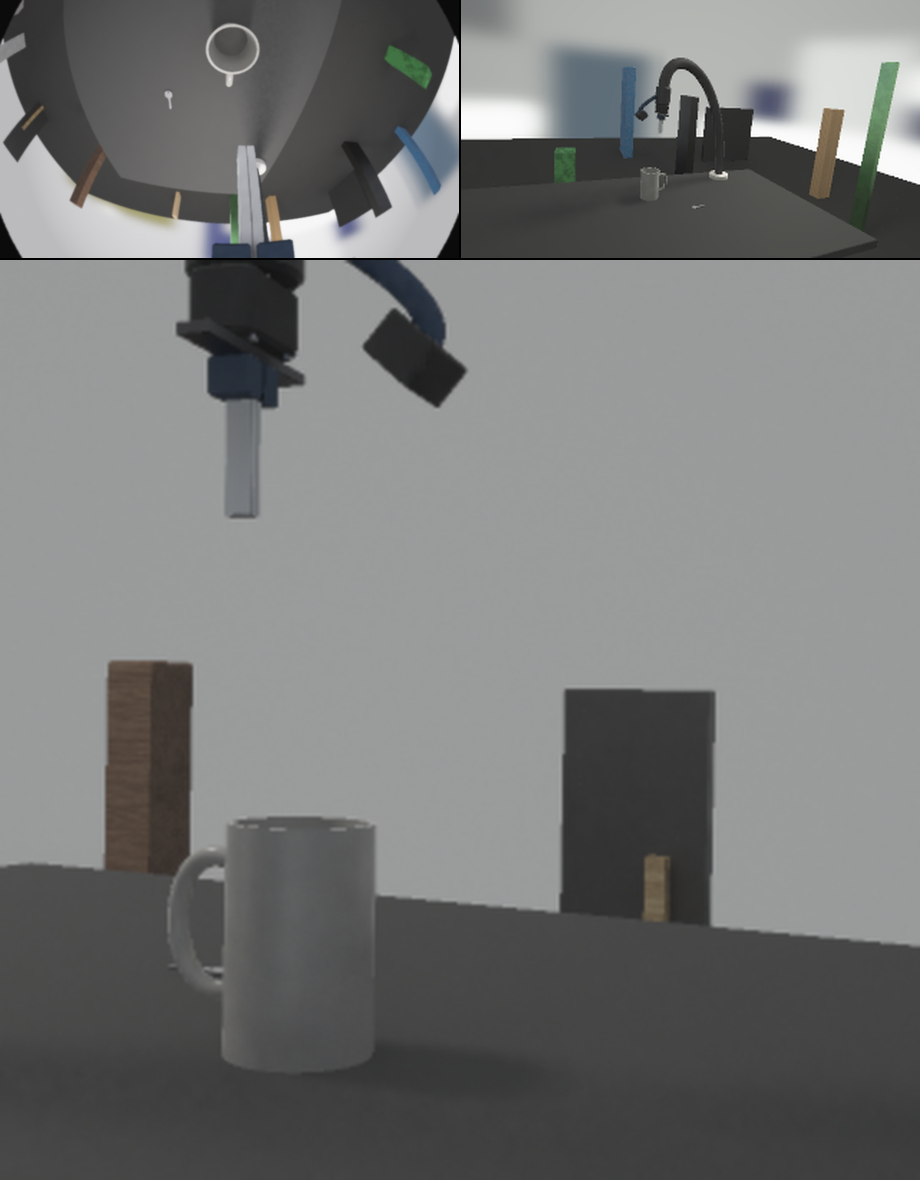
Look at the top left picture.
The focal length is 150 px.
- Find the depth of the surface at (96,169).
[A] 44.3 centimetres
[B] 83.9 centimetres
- [B] 83.9 centimetres
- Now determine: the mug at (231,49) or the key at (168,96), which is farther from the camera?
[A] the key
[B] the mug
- [A] the key
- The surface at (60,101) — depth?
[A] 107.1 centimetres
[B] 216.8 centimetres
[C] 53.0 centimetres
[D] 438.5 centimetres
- [A] 107.1 centimetres
